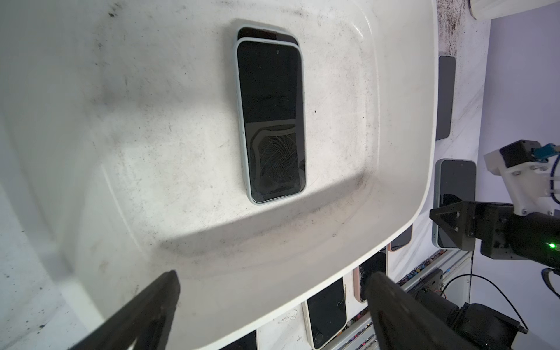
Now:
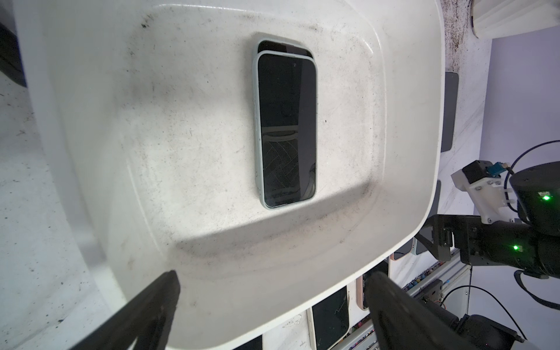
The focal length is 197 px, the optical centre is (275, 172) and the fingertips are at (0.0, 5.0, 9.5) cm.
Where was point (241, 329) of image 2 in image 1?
[229, 328]
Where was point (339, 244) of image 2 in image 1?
[332, 237]
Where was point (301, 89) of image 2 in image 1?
[285, 78]
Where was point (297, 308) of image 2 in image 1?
[289, 303]
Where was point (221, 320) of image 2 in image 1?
[208, 320]
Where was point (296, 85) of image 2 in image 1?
[280, 74]
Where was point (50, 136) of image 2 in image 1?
out of view
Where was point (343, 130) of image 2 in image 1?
[334, 120]
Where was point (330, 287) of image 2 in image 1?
[324, 280]
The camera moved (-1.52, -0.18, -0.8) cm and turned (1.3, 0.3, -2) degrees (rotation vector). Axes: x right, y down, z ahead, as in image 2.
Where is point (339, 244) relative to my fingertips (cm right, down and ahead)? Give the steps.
Same point in image 1: (332, 237)
Lens distortion: small
Corrected for the turn = (332, 237) rotated by (-1.3, -0.3, 2) degrees = (329, 244)
Disparity in x = 329 − 339 = -10 px
Pixels from centre = 329 − 275 = 54 px
Depth = (focal length × move right − pixels from centre × move ahead) ÷ disparity = (197 × (-1.52) − 54 × (-0.8)) ÷ (-10) = (-299.44 − (-43.2)) ÷ (-10) = -256.24 ÷ (-10) = 25.6 cm
Right of the camera ≈ 8.2 cm
Down from the camera ≈ 8.7 cm
Offset = (right, down, depth) − fingertips = (8.2, 8.7, 25.6) − (0.0, 5.0, 9.5) = (8.2, 3.7, 16.1) cm
Would closing now pinch that exact spot? no
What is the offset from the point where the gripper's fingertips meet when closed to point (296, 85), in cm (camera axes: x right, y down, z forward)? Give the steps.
Same point in image 1: (280, 74)
Lens distortion: small
Corrected for the turn = (280, 74) rotated by (-1.3, -0.3, 2) degrees = (282, 80)
Disparity in x = 282 − 296 = -14 px
Pixels from centre = 282 − 275 = 7 px
Depth = (focal length × move right − pixels from centre × move ahead) ÷ disparity = (197 × (-1.52) − 7 × (-0.8)) ÷ (-14) = (-299.44 − (-5.6)) ÷ (-14) = -293.84 ÷ (-14) = 21.0 cm
Right of the camera ≈ 2.2 cm
Down from the camera ≈ -8.7 cm
Offset = (right, down, depth) − fingertips = (2.2, -8.7, 21.0) − (0.0, 5.0, 9.5) = (2.2, -13.7, 11.5) cm
Would closing now pinch that exact spot? no
